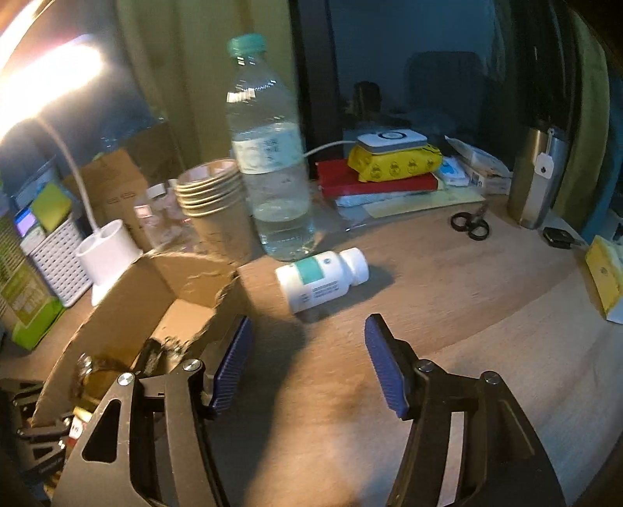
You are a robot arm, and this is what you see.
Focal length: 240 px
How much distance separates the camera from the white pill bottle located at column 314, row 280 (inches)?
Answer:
7.5 in.
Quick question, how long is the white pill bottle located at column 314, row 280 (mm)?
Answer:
77 mm.
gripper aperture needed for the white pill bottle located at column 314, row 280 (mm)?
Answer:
40 mm.
